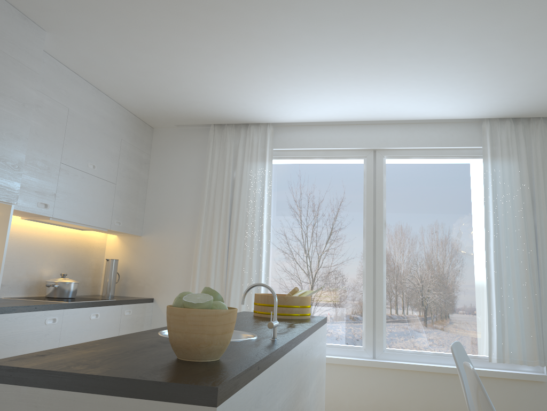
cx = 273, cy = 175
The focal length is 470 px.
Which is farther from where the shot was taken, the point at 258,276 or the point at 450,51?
the point at 258,276

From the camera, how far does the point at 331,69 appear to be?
3.47 metres

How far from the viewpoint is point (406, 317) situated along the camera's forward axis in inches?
166

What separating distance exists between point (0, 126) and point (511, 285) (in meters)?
3.95

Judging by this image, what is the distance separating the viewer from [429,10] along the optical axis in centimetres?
267

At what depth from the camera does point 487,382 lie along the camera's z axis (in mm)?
3904

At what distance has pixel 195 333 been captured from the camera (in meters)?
1.28

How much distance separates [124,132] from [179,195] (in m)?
0.84

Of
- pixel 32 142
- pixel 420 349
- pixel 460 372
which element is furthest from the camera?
pixel 420 349

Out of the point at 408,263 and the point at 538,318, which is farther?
the point at 408,263

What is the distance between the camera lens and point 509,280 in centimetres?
395

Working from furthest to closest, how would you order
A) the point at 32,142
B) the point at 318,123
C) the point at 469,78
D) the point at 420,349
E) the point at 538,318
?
the point at 318,123, the point at 420,349, the point at 538,318, the point at 469,78, the point at 32,142

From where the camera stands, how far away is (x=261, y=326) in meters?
2.39

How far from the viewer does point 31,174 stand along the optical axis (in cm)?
328

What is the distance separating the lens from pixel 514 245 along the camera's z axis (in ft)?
13.1

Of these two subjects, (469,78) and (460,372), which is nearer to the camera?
(460,372)

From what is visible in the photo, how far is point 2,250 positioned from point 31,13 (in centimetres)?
144

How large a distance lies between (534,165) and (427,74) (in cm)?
149

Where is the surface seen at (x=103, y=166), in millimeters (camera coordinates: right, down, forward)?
(-1489, -83, 4137)

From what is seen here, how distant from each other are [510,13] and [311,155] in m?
2.38

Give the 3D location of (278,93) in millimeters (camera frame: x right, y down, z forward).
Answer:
(42, -686, 3953)

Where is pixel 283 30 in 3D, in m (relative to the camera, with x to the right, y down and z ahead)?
(0.07, -0.91, 2.95)

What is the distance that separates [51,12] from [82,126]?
1.14 metres
